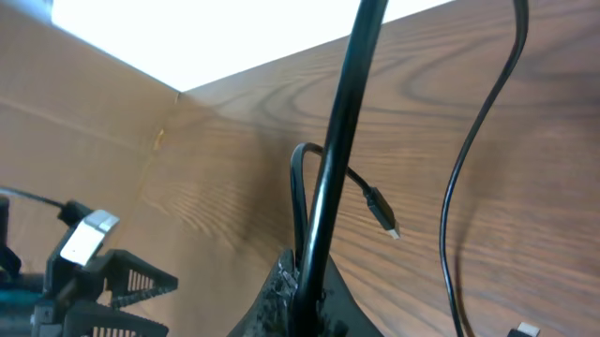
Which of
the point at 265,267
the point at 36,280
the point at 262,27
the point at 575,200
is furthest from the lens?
the point at 262,27

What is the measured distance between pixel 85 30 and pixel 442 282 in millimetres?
922

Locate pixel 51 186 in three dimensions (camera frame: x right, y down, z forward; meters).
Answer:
(-0.644, 0.051, 0.788)

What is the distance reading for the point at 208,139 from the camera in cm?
68.7

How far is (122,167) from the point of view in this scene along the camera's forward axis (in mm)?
891

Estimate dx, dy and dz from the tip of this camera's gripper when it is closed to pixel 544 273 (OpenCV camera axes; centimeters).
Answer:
(16.8, 3.8, 10.9)

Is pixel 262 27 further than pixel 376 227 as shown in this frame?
Yes

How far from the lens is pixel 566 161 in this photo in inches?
8.56

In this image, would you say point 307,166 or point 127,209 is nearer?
point 307,166

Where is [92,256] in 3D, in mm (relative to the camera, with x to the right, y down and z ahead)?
(-191, 83, 281)

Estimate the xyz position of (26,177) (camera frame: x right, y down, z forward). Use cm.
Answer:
(-67.7, 2.6, 75.4)

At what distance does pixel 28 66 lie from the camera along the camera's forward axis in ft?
2.391

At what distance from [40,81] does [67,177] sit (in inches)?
9.78

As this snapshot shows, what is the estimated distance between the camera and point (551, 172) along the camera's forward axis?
221 mm

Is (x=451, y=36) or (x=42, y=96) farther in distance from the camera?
(x=42, y=96)

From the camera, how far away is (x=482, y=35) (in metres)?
0.301

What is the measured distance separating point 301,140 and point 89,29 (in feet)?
2.154

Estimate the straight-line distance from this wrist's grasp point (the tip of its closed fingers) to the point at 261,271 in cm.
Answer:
33.1

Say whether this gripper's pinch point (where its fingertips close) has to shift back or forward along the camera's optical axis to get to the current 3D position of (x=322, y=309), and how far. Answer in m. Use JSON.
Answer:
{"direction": "back", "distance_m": 0.034}

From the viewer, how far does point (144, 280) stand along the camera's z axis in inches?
14.22

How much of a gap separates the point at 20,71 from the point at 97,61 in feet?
0.541

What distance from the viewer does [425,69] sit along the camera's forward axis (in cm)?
33.5

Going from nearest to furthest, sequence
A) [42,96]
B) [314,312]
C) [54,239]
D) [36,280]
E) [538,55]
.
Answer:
1. [314,312]
2. [538,55]
3. [36,280]
4. [42,96]
5. [54,239]

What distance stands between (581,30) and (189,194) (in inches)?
25.13

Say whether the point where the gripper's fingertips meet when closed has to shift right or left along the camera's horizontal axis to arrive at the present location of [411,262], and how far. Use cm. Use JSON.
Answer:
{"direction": "right", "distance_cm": 10.1}

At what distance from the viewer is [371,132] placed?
0.357 metres

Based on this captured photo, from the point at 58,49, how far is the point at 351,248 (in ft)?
2.895
